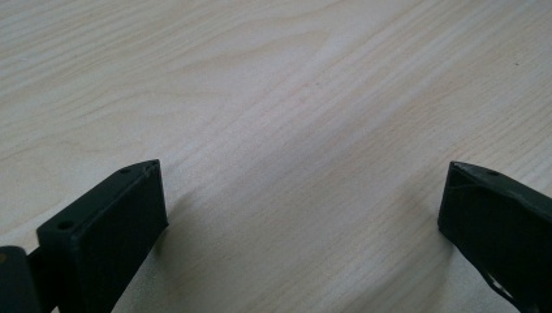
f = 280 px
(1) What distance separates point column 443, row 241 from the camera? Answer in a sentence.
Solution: The distance between the lens and point column 443, row 241 is 9.5 cm.
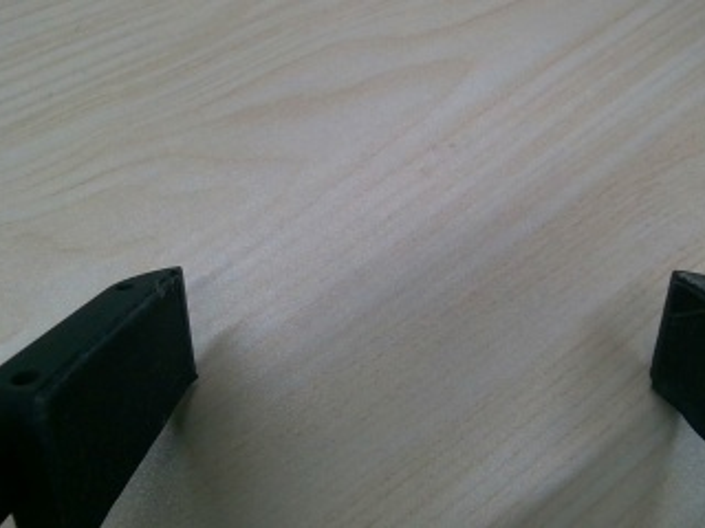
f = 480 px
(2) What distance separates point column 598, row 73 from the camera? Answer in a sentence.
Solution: The distance between the lens and point column 598, row 73 is 12.9 cm.
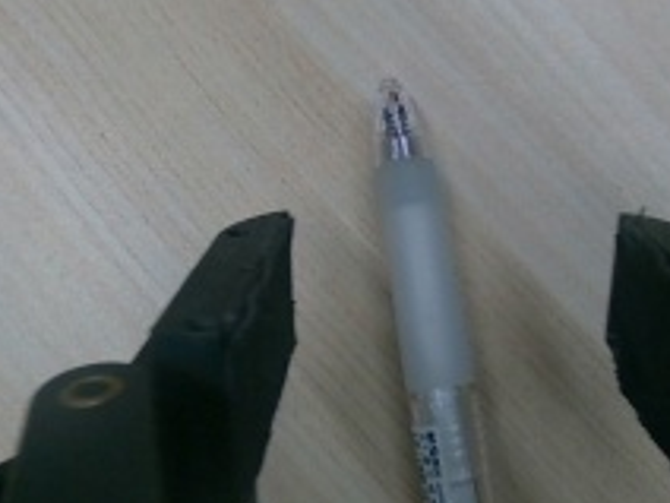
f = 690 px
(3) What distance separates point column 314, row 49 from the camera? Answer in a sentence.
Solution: The distance between the lens and point column 314, row 49 is 13.3 cm.
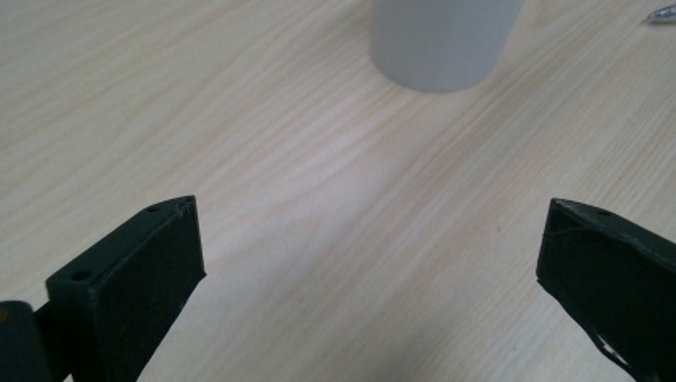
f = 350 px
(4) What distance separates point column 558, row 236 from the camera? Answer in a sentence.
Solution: The distance between the lens and point column 558, row 236 is 8.0 cm.
